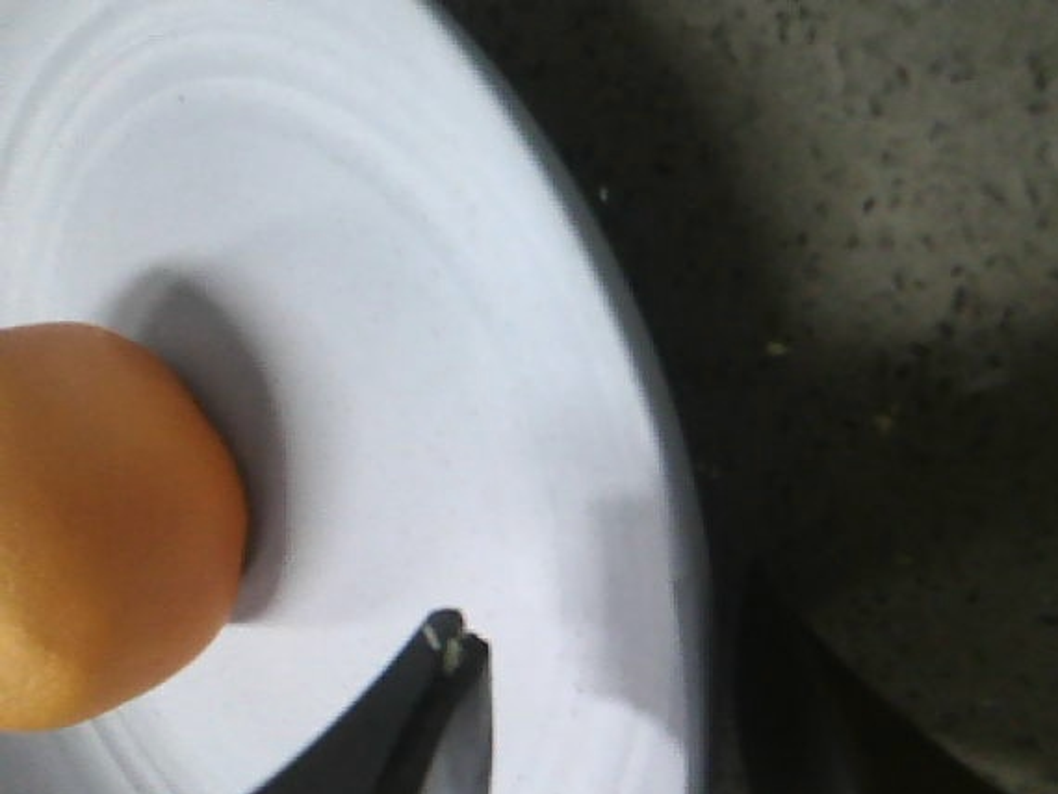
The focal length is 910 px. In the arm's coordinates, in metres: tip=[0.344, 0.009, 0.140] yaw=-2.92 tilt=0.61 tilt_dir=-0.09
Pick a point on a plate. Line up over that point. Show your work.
Plate: pixel (303, 195)
Going straight down, the gripper lands at: (659, 640)
Gap right in the picture ≈ -0.068 m
Gap up in the picture ≈ 0.063 m
Picture right, in the arm's axes = (cos(yaw), sin(yaw)) = (cos(-2.92), sin(-2.92)) = (-0.976, -0.220)
Picture up, in the arm's axes = (-sin(yaw), cos(yaw)) = (0.220, -0.976)
Move = gap right × picture right + gap up × picture up = -0.068 × (-0.976, -0.220) + 0.063 × (0.220, -0.976) = (0.080, -0.047) m
New position = tip + move = (0.344, 0.009) + (0.080, -0.047) = (0.424, -0.038) m
Length of the move = √(0.080² + (-0.047)²) = 0.093 m
Already lined up (within 0.02 m)? 0.093 ≥ 0.02, so no
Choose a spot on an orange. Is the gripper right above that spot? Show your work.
Orange: pixel (121, 492)
Going straight down, the gripper lands at: (659, 640)
Gap right in the picture ≈ -0.087 m
Gap up in the picture ≈ 0.016 m
Picture right, in the arm's axes = (cos(yaw), sin(yaw)) = (cos(-2.92), sin(-2.92)) = (-0.976, -0.220)
Picture up, in the arm's axes = (-sin(yaw), cos(yaw)) = (0.220, -0.976)
Move = gap right × picture right + gap up × picture up = -0.087 × (-0.976, -0.220) + 0.016 × (0.220, -0.976) = (0.088, 0.004) m
New position = tip + move = (0.344, 0.009) + (0.088, 0.004) = (0.432, 0.013) m
Length of the move = √(0.088² + 0.004²) = 0.088 m
Lined up (within 0.02 m)? 0.088 ≥ 0.02, so no
